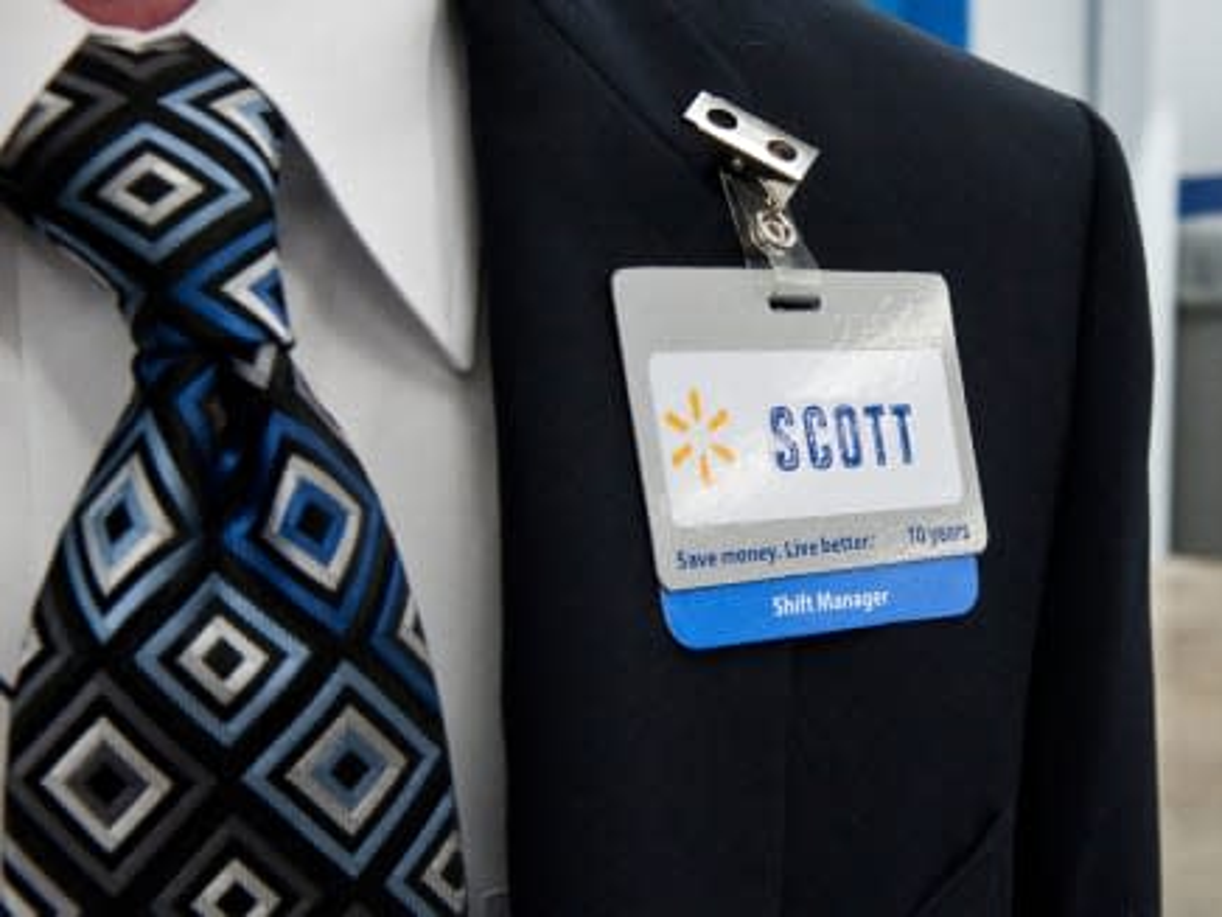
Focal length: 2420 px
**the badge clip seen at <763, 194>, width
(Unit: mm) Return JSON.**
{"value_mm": 26}

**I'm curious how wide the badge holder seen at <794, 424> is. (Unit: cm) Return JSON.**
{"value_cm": 8.4}

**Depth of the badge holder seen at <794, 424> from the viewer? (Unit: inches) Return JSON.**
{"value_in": 24.3}

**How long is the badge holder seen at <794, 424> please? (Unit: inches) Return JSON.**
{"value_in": 5.4}

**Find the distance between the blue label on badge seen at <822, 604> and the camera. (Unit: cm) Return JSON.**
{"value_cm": 61.8}

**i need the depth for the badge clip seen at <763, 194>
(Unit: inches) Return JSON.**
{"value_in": 24.3}

